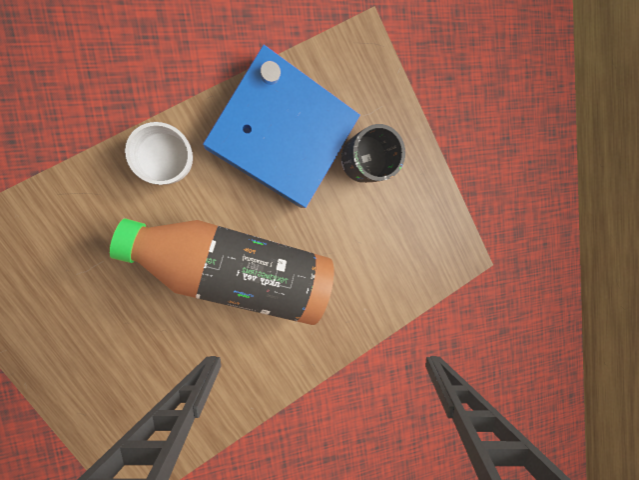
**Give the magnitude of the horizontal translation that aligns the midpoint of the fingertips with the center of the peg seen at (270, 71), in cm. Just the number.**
18.0

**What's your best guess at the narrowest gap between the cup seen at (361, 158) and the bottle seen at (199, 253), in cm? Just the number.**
7.2

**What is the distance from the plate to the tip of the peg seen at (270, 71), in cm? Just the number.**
0.7

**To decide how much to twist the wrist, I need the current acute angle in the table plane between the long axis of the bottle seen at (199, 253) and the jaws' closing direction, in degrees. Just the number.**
18

